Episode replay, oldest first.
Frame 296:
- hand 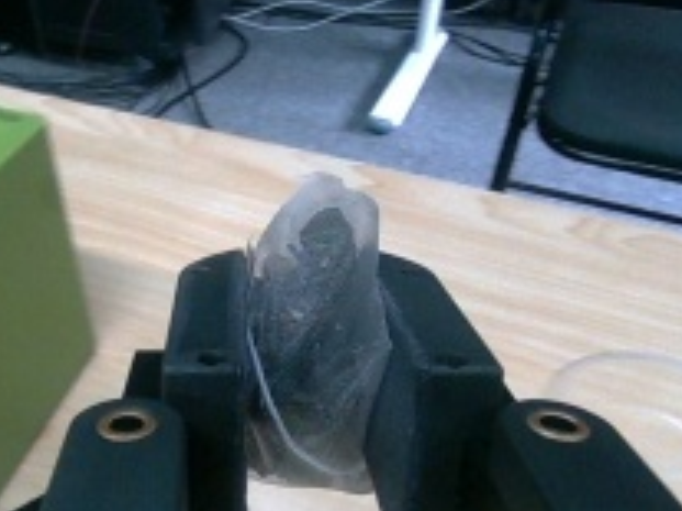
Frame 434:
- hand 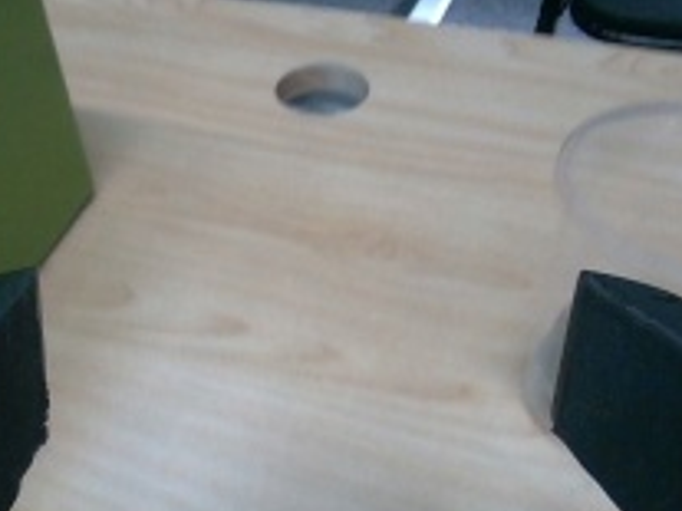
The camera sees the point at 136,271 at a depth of 29.1 centimetres.
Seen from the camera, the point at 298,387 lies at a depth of 25.3 centimetres.
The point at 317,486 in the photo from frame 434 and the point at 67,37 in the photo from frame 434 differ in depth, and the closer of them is the point at 317,486 in the photo from frame 434.
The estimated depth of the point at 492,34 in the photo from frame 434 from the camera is 42.7 centimetres.
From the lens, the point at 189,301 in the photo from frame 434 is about 28.0 centimetres away.
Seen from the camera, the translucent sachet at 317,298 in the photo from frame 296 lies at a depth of 9.0 centimetres.
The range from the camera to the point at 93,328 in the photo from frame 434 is 26.8 centimetres.
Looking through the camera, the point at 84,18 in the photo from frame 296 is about 154.0 centimetres away.
